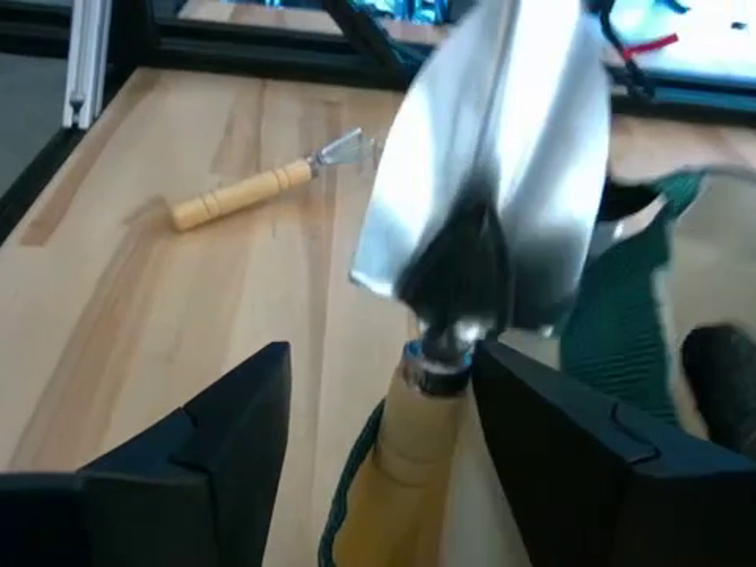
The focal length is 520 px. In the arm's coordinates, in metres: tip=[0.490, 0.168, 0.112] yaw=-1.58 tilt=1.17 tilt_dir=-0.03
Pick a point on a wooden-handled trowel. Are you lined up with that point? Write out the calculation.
Wooden-handled trowel: at (482, 174)
Going straight down, the gripper lands at: (361, 561)
Gap right in the picture ~ 0.015 m
Gap up in the picture ~ 0.016 m
Picture right, in the arm's axes = (cos(yaw), sin(yaw)) = (cos(-1.58), sin(-1.58)) = (-0.009, -1.000)
Picture up, in the arm's axes = (-sin(yaw), cos(yaw)) = (1.000, -0.009)
Move = gap right * picture right + gap up * picture up = 0.015 * (-0.009, -1.000) + 0.016 * (1.000, -0.009) = (0.016, -0.015) m
Goal = tip + move = (0.490, 0.168) + (0.016, -0.015) = (0.506, 0.153) m
Distance to move = sqrt(0.016**2 + (-0.015)**2) = 0.022 m
Lined up (within 0.02 m)? 0.022 >= 0.02, so no
